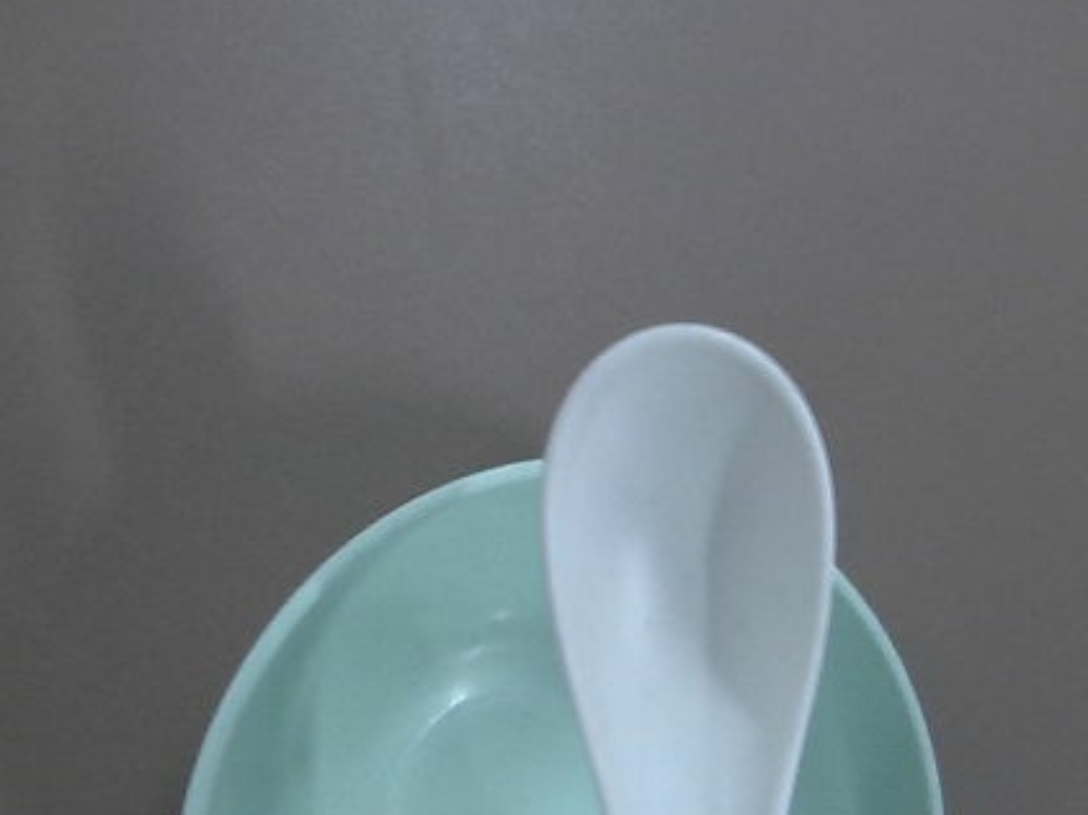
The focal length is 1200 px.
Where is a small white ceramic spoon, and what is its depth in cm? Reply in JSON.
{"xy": [692, 542], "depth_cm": 16.0}
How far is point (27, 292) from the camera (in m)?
0.236
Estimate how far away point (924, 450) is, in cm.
30.6
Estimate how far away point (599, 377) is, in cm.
16.4
